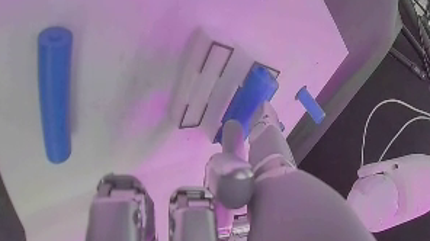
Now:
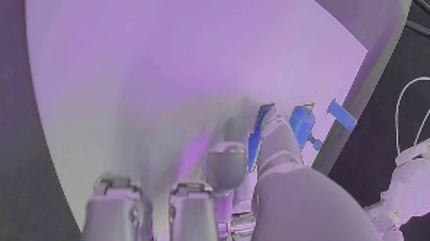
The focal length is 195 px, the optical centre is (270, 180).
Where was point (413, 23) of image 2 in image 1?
[397, 52]
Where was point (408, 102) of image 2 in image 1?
[379, 119]
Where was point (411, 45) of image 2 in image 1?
[392, 73]
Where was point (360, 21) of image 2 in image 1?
[347, 17]
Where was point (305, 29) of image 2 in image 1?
out of view
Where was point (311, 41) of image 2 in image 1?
[293, 9]
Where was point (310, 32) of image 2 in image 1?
out of view
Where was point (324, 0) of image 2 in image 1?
out of view
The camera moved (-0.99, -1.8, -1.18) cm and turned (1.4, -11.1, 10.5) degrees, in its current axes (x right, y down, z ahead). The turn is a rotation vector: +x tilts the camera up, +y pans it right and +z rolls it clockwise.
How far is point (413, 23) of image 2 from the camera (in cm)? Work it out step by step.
Same point in image 1: (397, 52)
Lens distortion: too large to triangulate
Estimated depth: about 49.7 cm
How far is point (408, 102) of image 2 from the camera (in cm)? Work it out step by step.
Same point in image 1: (379, 119)
Lens distortion: too large to triangulate
Estimated depth: about 60.0 cm
